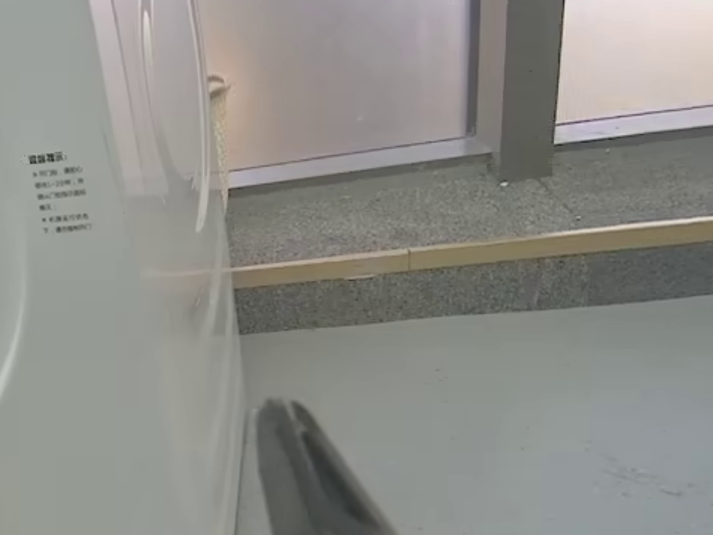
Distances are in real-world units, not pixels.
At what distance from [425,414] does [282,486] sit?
35.24 inches

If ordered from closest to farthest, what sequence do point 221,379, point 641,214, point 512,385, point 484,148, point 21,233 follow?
point 21,233 → point 221,379 → point 512,385 → point 641,214 → point 484,148

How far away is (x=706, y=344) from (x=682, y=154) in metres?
0.38

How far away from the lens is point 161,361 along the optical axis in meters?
0.45

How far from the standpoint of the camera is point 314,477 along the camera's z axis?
0.295 ft

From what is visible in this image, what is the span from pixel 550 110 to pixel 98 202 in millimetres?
1030

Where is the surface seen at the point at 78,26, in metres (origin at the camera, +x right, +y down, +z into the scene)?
(-0.134, -0.122, 0.353)

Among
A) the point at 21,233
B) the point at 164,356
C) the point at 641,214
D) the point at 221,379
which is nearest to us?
the point at 21,233

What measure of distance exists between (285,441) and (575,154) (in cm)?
135.9

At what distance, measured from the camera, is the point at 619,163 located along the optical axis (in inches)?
53.18

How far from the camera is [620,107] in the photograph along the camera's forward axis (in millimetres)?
1402

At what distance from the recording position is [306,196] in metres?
1.32

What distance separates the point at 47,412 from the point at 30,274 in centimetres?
10.0

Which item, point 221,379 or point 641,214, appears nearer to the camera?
point 221,379

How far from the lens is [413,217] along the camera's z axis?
1.23 metres

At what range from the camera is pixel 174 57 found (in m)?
0.57

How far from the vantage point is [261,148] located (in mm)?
1340

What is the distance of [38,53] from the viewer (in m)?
0.35

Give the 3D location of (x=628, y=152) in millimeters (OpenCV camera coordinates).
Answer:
(415, -180, 1381)

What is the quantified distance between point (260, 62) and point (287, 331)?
0.47 m

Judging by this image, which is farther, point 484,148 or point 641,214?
point 484,148

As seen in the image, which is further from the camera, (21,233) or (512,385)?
(512,385)

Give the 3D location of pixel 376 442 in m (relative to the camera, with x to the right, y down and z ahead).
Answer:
(0.022, 0.208, 0.916)
